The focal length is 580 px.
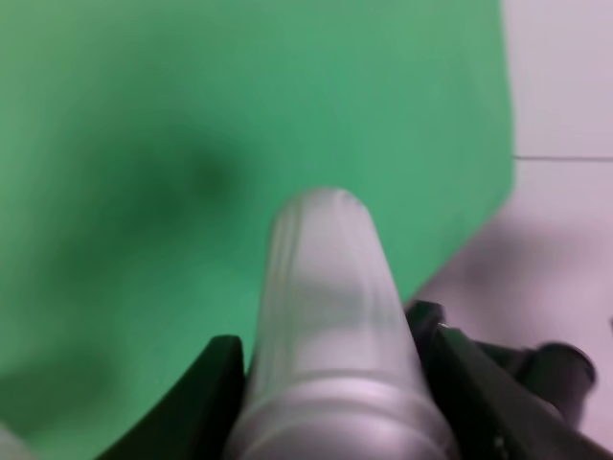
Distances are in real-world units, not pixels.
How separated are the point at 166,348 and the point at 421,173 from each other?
0.342 metres

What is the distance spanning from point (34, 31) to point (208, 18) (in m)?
0.122

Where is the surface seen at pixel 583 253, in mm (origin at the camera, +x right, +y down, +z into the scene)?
(382, 36, 807)

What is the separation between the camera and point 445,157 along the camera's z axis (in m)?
0.660

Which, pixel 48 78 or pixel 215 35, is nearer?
pixel 48 78

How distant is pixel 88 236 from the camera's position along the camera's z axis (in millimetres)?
361

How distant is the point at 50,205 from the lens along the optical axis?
0.343 m

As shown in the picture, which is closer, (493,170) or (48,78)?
(48,78)

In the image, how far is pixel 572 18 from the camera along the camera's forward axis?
661mm

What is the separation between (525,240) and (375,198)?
1.197ft

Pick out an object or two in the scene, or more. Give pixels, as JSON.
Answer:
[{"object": "bottle", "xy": [330, 317]}]

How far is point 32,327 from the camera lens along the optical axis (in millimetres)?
341

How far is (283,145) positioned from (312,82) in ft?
0.204

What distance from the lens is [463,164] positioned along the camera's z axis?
68.9 cm

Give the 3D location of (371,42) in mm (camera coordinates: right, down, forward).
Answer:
(61, -171, 542)

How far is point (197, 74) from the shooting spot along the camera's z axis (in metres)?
0.407

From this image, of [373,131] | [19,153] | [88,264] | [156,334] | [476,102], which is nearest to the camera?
[19,153]

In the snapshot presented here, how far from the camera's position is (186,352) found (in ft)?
1.389
